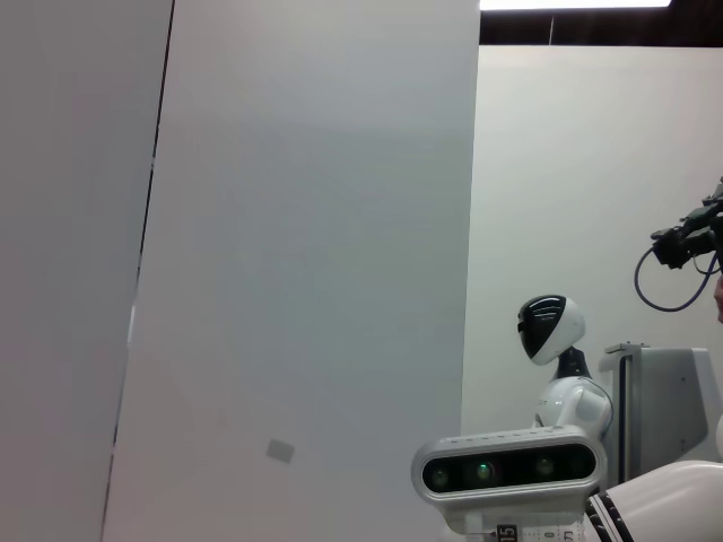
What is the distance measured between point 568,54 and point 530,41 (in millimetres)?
569

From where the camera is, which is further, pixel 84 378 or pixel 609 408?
pixel 609 408

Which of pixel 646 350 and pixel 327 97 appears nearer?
pixel 327 97

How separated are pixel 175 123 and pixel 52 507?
0.462 metres

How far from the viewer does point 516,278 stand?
289.0cm

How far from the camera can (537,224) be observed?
2.943 meters

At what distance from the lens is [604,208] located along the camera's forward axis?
2.948m

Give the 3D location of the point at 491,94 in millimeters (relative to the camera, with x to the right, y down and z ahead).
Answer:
(618, -808, 3100)

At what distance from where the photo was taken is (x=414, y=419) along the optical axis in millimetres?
782

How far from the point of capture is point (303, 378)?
0.801 metres

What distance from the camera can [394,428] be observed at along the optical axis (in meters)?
0.782

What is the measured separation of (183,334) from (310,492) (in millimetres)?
236

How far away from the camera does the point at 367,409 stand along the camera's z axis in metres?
0.788

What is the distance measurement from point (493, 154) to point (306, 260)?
236.4 centimetres

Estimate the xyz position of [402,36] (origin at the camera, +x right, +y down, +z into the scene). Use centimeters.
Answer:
(6.0, -29.6, 86.0)

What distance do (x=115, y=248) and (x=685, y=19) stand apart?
3434mm

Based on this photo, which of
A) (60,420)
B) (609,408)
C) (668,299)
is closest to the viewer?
(60,420)

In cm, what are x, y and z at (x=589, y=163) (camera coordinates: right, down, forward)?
(101.7, -48.1, 299.8)

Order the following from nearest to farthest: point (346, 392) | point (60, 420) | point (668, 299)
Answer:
point (60, 420), point (346, 392), point (668, 299)

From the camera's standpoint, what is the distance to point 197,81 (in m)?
0.873

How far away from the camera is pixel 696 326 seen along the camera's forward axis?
282.4 cm

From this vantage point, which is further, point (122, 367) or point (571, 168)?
point (571, 168)

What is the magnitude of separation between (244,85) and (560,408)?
140.3 cm
